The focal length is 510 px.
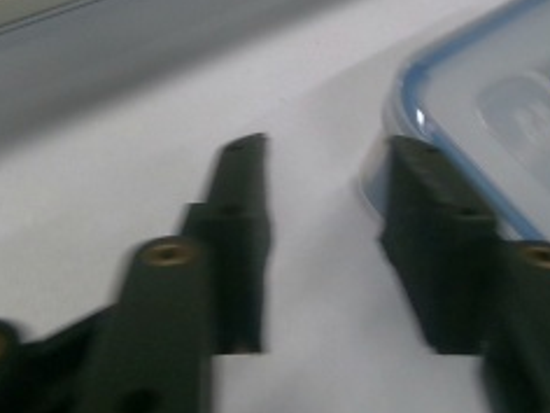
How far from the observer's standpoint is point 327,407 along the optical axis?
137 mm

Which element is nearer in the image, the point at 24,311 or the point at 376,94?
the point at 24,311

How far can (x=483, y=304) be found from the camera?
0.081 meters

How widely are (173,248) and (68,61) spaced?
0.407 ft

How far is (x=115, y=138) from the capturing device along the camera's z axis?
0.164m

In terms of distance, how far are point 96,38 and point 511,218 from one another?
150mm

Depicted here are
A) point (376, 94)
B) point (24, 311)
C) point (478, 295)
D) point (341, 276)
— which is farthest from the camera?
point (376, 94)

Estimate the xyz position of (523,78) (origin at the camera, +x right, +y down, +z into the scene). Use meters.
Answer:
(0.071, -0.037, 0.141)

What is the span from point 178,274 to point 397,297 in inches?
3.95

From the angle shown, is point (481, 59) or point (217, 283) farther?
point (481, 59)

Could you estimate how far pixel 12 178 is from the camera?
5.96 inches

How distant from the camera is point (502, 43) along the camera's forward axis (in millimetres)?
147

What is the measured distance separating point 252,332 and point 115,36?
139 mm

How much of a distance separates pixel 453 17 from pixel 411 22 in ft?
0.080

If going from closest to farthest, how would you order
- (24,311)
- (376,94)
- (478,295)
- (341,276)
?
1. (478,295)
2. (24,311)
3. (341,276)
4. (376,94)

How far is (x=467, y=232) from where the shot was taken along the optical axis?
80 millimetres

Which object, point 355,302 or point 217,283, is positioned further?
point 355,302

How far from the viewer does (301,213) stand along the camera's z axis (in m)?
0.165

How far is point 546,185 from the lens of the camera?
0.123 metres

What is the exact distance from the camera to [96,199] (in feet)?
0.503

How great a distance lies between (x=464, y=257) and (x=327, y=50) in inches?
5.61

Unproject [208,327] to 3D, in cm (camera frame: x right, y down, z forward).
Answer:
(-0.8, 1.5, 6.5)

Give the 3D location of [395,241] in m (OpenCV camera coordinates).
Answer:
(0.025, 0.007, 0.105)
